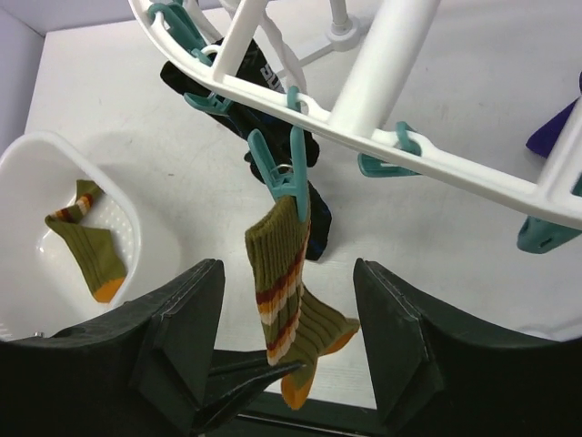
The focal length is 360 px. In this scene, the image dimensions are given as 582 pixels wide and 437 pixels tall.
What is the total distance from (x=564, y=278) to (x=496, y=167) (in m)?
0.174

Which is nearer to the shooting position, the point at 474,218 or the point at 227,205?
the point at 474,218

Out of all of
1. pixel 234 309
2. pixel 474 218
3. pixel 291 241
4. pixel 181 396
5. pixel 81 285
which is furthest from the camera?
pixel 81 285

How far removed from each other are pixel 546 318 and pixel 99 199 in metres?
0.762

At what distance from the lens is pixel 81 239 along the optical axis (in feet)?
2.091

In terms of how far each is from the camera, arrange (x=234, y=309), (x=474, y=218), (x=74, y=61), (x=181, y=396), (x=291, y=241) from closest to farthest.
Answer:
(x=181, y=396) < (x=291, y=241) < (x=474, y=218) < (x=234, y=309) < (x=74, y=61)

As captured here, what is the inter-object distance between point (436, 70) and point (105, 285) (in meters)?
0.675

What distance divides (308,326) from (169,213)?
18.04 inches

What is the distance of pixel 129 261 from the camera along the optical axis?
64.8cm

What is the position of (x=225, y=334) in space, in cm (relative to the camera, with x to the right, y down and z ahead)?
(-10.2, 19.0, 57.8)

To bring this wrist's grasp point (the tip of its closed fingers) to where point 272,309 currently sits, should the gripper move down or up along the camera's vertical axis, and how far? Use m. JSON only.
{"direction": "down", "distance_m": 0.038}

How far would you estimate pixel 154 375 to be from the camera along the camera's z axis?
75 millimetres

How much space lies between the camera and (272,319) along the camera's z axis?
0.225m

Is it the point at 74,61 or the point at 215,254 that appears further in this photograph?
the point at 74,61

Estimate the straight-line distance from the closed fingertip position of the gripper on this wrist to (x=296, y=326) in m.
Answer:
0.124

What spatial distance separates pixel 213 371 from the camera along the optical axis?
0.237 m

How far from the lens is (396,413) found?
9.0cm

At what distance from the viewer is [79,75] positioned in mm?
784

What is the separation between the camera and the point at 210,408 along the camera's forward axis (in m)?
0.240

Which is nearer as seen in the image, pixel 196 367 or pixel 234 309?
pixel 196 367

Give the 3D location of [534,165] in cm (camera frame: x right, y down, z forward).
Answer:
(35.4, -7.5, 51.2)

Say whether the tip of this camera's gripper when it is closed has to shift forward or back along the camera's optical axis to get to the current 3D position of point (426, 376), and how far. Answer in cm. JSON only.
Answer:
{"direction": "back", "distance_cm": 7.9}

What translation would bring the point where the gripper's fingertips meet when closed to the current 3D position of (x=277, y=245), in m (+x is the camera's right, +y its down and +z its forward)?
(-0.003, -0.003, 0.050)

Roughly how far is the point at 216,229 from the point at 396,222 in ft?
0.978

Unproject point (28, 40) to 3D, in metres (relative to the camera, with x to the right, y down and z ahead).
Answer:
(-0.610, -0.414, 0.830)

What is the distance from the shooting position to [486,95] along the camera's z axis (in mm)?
549

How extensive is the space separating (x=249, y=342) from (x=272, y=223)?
1.384 ft
